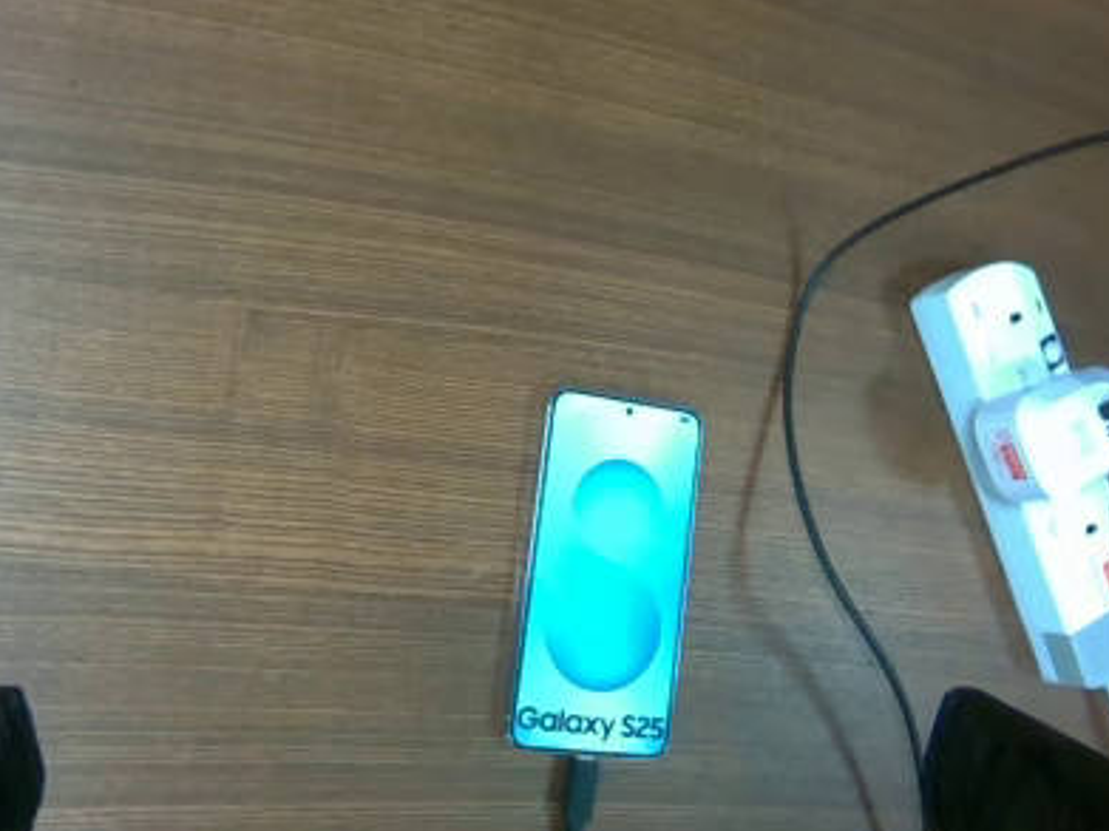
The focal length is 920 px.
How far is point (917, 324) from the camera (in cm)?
45.0
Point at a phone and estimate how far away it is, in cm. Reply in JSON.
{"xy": [599, 631], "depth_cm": 37.6}
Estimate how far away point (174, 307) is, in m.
0.347
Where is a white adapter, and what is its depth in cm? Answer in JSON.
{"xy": [1042, 446], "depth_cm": 40.1}
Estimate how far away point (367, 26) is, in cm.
38.0
